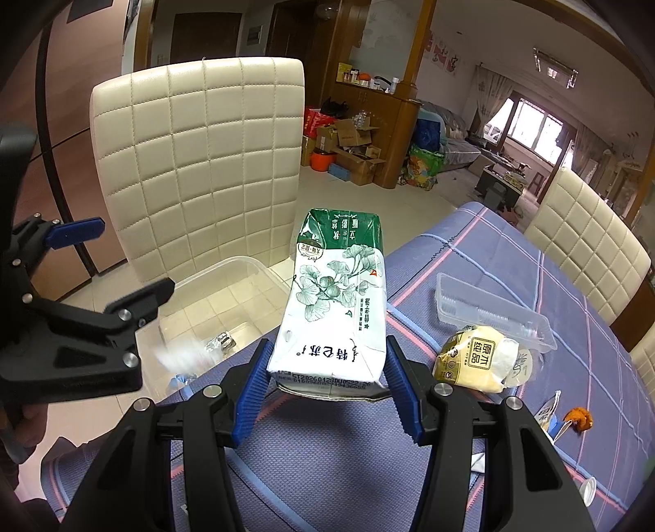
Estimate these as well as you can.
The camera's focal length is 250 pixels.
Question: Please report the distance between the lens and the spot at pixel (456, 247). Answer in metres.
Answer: Approximately 0.309 m

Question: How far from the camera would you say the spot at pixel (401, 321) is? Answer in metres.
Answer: Approximately 0.211 m

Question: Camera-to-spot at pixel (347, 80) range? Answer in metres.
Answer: Approximately 1.885 m

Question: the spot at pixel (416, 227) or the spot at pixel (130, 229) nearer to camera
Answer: The spot at pixel (130, 229)

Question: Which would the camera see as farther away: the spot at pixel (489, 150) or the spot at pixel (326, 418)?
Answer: The spot at pixel (489, 150)

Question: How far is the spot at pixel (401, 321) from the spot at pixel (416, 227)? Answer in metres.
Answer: Approximately 1.770 m

